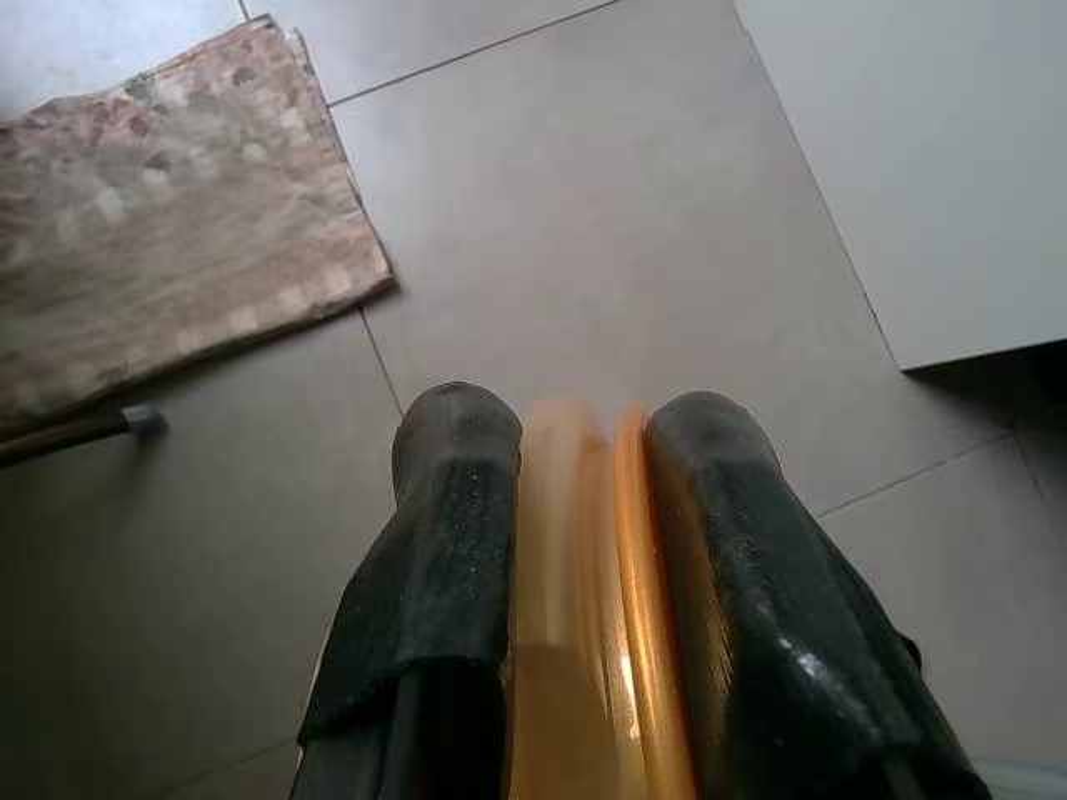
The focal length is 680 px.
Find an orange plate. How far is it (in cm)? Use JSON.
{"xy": [584, 584], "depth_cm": 7.9}
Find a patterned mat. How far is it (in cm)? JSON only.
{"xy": [169, 199], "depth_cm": 69.9}
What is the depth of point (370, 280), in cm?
69.3
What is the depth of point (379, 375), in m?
0.698
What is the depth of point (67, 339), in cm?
67.8
